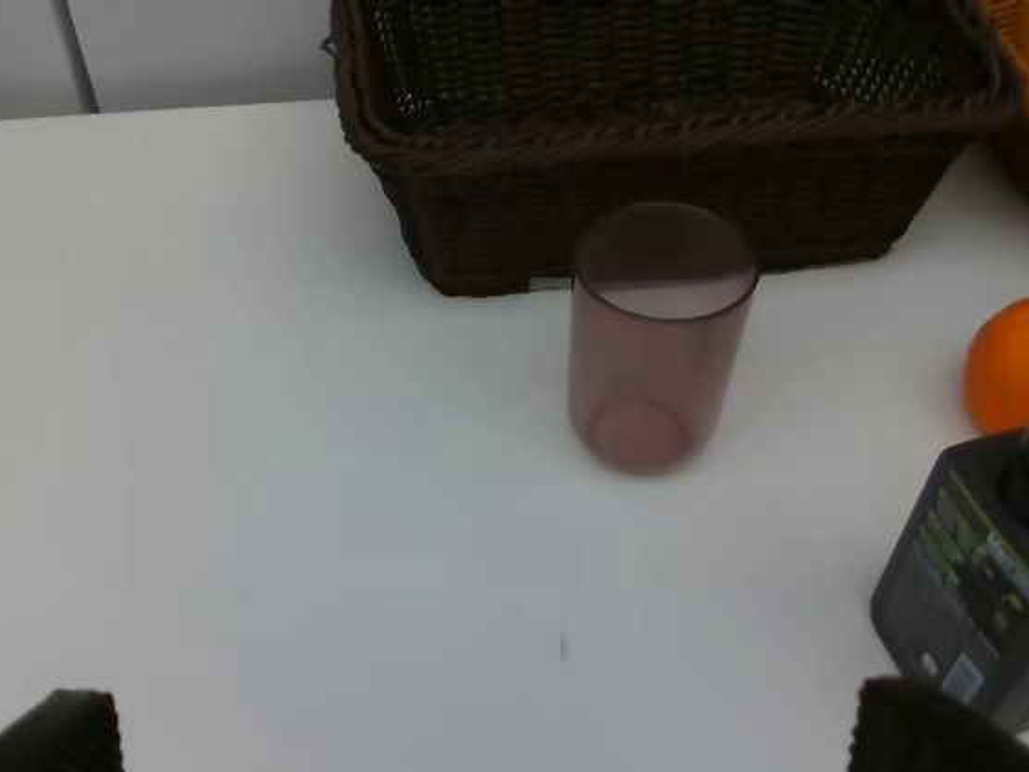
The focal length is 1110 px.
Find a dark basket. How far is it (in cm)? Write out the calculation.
Location: (664, 131)
Edges: (351, 148), (963, 148)
Apparent size = 963 - 351 = 612 px
Real size ≈ 26.8 cm
Depth = focal length · real size / apparent size = 1110 · 26.8 / 612 = 48.6 cm
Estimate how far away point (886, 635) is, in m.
0.42
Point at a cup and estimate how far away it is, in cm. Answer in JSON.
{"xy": [660, 340], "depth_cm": 40.8}
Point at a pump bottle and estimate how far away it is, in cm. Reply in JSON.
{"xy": [965, 600], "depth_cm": 36.4}
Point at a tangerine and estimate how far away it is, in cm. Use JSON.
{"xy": [1002, 363], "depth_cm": 47.2}
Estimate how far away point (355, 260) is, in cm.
58.1
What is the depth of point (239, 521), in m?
0.47
